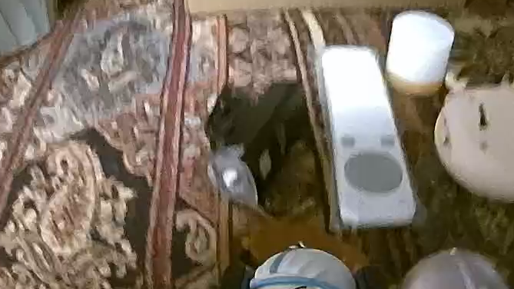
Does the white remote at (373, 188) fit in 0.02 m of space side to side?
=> No
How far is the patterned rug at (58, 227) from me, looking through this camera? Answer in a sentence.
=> The depth is 0.217 m.
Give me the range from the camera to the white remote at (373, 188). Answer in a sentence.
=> It's roughly 0.227 m from the lens.
